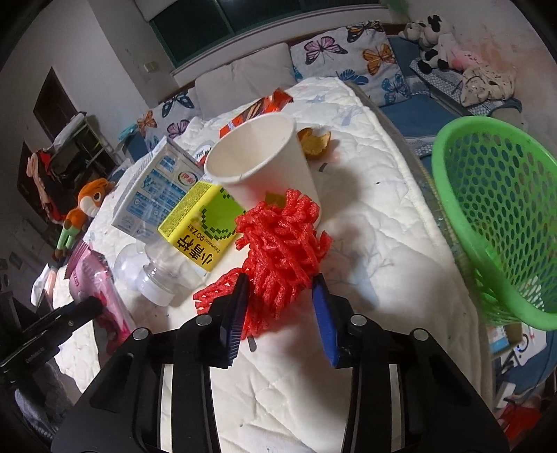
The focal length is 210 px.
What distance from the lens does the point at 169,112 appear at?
1.054 metres

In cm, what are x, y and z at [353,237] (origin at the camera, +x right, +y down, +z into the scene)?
(5.5, 1.0, 15.4)

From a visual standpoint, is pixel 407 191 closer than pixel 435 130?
Yes

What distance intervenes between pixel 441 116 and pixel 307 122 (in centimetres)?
86.2

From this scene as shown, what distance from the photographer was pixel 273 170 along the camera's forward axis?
0.110m

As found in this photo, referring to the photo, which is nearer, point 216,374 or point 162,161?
point 216,374

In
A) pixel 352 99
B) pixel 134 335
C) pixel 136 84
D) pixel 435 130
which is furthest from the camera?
pixel 136 84

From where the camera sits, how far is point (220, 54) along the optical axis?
141.1cm

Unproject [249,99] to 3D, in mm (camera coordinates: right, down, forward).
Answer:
(-159, -653, 976)

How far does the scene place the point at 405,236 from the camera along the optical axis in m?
0.139

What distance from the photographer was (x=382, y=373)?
0.049 meters

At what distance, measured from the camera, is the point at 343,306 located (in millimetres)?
87

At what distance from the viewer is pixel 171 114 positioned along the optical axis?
106.3 centimetres

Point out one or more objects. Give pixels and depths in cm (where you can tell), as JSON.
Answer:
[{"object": "red foam net", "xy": [282, 240]}, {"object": "green basket", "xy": [453, 209], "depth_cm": 12.6}]

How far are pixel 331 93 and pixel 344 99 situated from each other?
0.053 m

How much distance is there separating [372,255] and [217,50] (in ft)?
6.877

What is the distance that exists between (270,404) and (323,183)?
0.629 feet

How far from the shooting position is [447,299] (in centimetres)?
9.8
